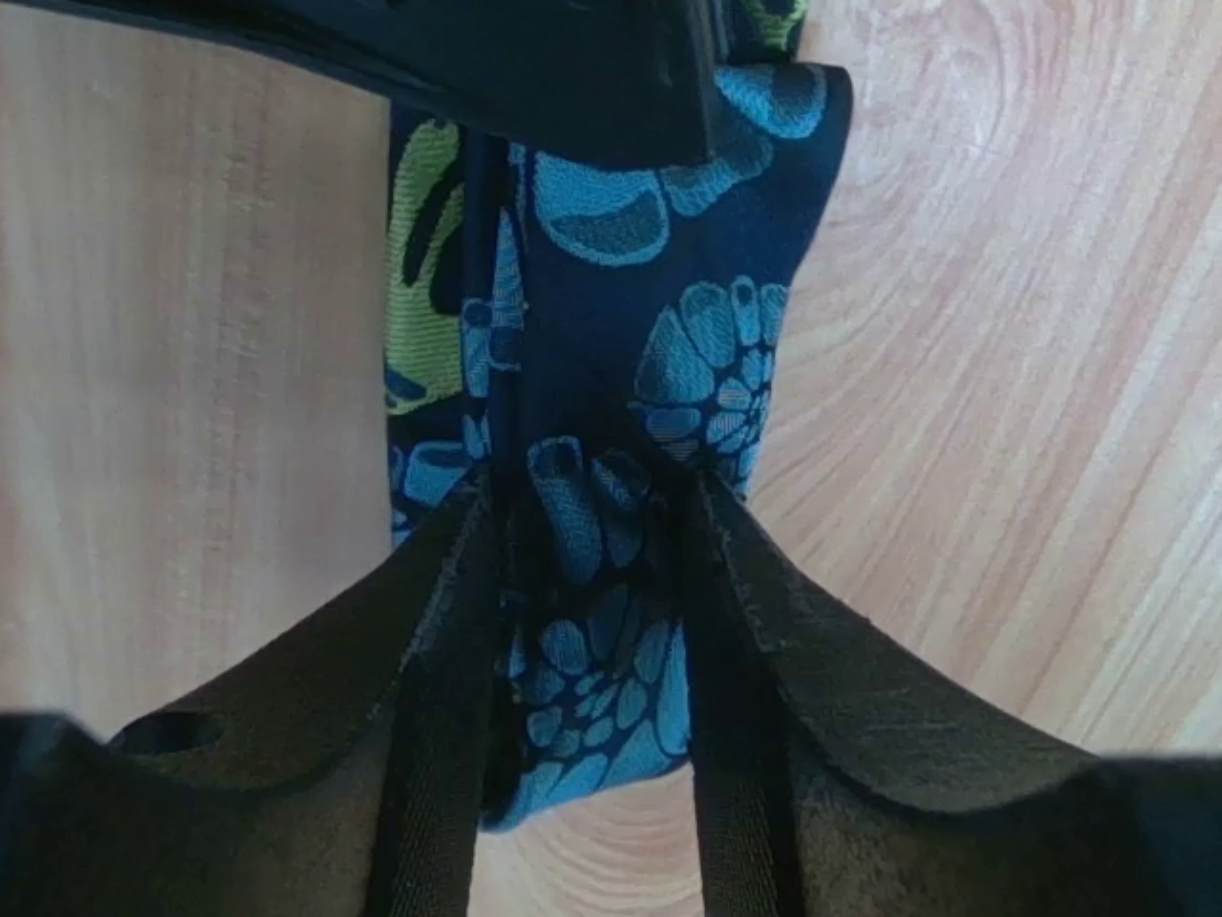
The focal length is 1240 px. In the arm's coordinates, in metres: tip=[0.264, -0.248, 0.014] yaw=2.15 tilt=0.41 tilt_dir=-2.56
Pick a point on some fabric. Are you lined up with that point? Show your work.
Fabric: pixel (585, 283)
Spot straight below the gripper: (591, 498)
Gap right in the image ≈ -0.001 m
Gap up in the image ≈ 0.032 m
Image right, in the arm's axes = (cos(yaw), sin(yaw)) = (cos(2.15), sin(2.15)) = (-0.547, 0.837)
Image up, in the arm's axes = (-sin(yaw), cos(yaw)) = (-0.837, -0.547)
Move = gap right × image right + gap up × image up = -0.001 × (-0.547, 0.837) + 0.032 × (-0.837, -0.547) = (-0.026, -0.018) m
New position = tip + move = (0.264, -0.248) + (-0.026, -0.018) = (0.238, -0.266) m
Distance to move = √((-0.026)² + (-0.018)²) = 0.032 m
Lined up (within 0.02 m)? 0.032 ≥ 0.02, so no
